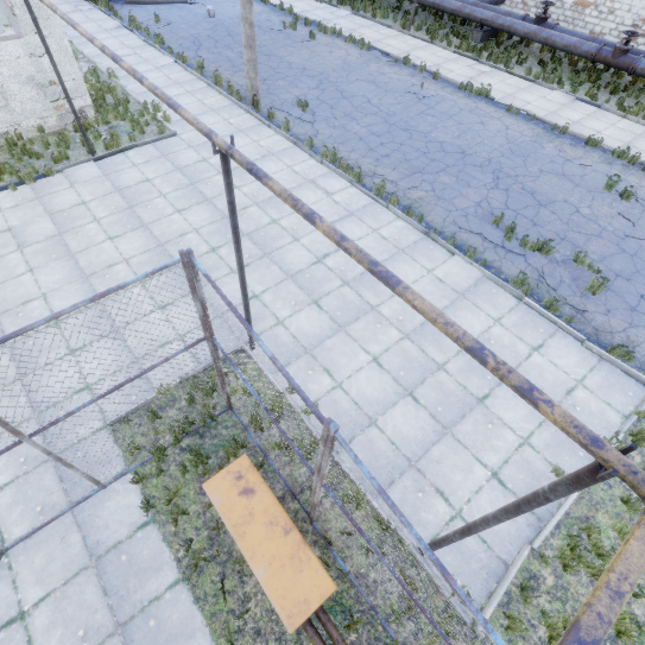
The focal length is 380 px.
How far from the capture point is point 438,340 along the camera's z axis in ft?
28.3

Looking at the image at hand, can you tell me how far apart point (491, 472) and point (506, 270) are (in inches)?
213

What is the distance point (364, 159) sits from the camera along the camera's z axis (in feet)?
42.7

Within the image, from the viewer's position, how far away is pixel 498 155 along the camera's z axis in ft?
44.8

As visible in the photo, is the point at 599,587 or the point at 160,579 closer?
the point at 599,587

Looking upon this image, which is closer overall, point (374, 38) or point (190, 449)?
point (190, 449)

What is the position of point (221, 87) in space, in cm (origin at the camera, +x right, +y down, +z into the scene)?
(-427, -985, 1567)

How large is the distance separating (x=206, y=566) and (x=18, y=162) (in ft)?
43.7

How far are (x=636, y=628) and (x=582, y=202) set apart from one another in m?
10.9

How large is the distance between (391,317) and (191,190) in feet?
23.9

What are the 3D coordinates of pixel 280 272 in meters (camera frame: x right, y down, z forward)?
(-1.08, -1.27, 9.56)

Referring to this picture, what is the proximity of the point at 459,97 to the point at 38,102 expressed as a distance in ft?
52.4

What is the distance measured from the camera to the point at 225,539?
595 cm

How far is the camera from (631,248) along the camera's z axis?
11.0 metres

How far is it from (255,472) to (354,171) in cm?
1007

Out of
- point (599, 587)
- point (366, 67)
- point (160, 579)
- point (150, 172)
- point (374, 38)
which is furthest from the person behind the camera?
point (374, 38)

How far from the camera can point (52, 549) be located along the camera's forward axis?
567 cm

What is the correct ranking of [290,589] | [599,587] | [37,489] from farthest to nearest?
[37,489] > [290,589] > [599,587]

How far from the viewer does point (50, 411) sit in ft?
22.8

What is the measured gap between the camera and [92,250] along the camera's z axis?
9.61 meters

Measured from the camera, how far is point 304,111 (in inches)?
582

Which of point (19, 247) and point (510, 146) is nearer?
point (19, 247)

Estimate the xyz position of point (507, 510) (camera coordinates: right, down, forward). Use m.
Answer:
(1.70, 1.74, 3.63)
